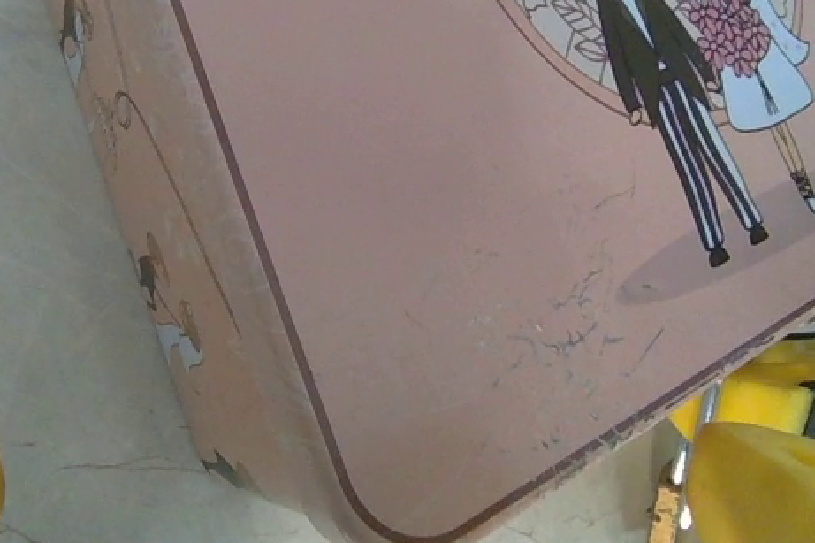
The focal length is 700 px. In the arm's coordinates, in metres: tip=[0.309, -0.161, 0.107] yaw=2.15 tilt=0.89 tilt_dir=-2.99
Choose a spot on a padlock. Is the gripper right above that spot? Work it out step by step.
Padlock: pixel (662, 529)
Spot straight below the gripper: (329, 462)
Gap right in the image ≈ 0.152 m
Gap up in the image ≈ -0.024 m
Image right, in the arm's axes = (cos(yaw), sin(yaw)) = (cos(2.15), sin(2.15)) = (-0.547, 0.837)
Image up, in the arm's axes = (-sin(yaw), cos(yaw)) = (-0.837, -0.547)
Move = gap right × image right + gap up × image up = 0.152 × (-0.547, 0.837) + (-0.024) × (-0.837, -0.547) = (-0.063, 0.140) m
Goal = tip + move = (0.309, -0.161) + (-0.063, 0.140) = (0.246, -0.021) m
Distance to move = √((-0.063)² + 0.140²) = 0.154 m
Lined up (within 0.02 m)? 0.154 ≥ 0.02, so no
